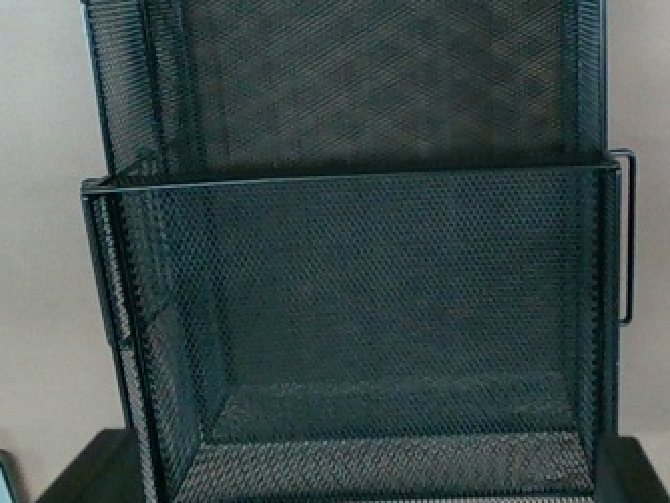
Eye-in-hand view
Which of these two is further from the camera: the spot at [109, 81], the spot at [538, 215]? The spot at [538, 215].
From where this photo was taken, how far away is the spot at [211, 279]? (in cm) About 53.2cm.
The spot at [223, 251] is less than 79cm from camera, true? Yes.
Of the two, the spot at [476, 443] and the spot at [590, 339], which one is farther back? The spot at [476, 443].
